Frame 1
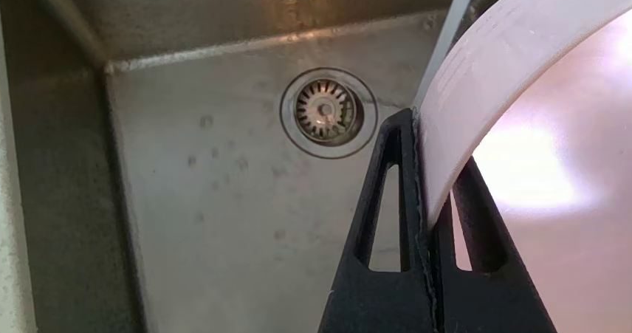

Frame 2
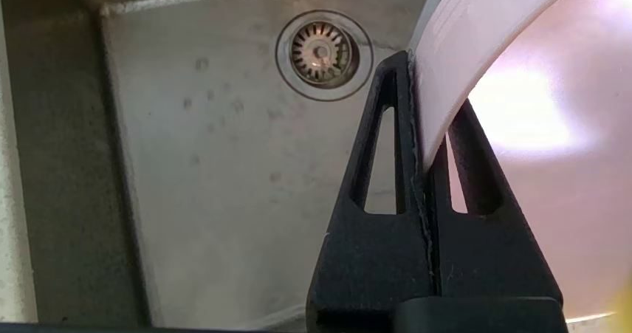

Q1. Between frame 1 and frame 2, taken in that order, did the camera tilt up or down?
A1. down

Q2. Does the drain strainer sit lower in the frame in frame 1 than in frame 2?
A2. yes

